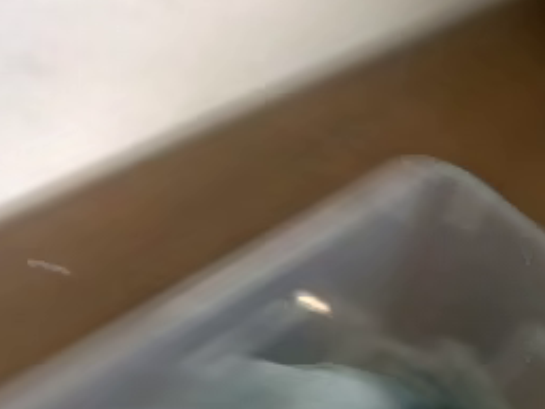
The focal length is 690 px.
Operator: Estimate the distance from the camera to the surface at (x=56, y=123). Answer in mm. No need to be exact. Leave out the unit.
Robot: 450
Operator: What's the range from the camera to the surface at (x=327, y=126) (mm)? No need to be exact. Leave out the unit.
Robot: 563
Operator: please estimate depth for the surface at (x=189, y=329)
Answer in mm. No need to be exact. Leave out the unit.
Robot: 293
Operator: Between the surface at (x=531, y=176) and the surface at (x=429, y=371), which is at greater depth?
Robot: surface at (x=531, y=176)
